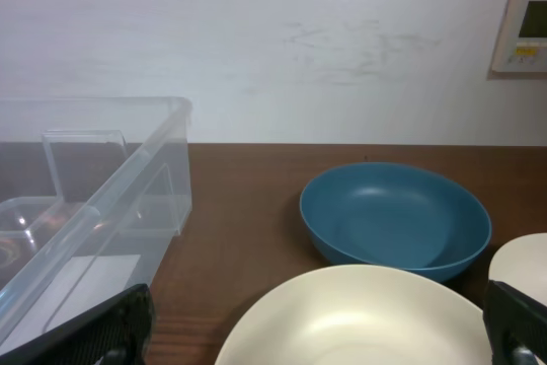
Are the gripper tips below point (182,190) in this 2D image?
Yes.
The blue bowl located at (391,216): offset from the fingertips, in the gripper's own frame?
You'd move 100 millimeters right, 142 millimeters down and 290 millimeters forward.
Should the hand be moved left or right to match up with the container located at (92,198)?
Left, as far as I can tell.
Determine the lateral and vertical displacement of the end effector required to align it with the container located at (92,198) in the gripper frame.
To center the container located at (92,198) on the tool axis, the gripper moves 140 millimeters left and 25 millimeters down.
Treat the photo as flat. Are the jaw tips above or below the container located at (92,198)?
The jaw tips appear below the container located at (92,198) in the photo.
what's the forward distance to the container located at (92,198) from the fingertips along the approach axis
Approx. 113 millimeters.
